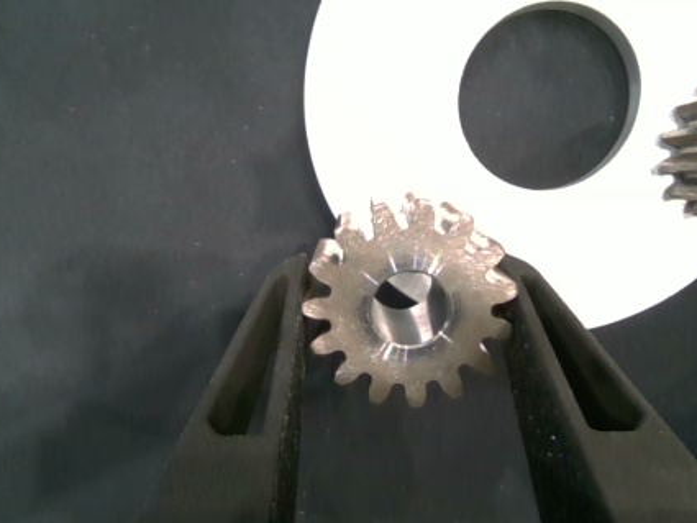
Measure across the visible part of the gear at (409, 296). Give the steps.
True size ≈ 3.7 cm
Edge pixels: (396, 384), (425, 201)
Size in pixels = √((425 − 396)² + (384 − 201)²) = 185 px
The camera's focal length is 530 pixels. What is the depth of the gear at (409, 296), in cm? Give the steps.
Distance from the camera = focal length × true size ÷ size in pixels = 530 × 3.7 ÷ 185 = 10.6 cm
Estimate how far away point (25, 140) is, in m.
0.166
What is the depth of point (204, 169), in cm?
16.3
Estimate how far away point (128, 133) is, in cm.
16.3
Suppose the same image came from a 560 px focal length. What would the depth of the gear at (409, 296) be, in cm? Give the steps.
Distance from the camera = focal length × true size ÷ size in pixels = 560 × 3.7 ÷ 185 = 11.2 cm
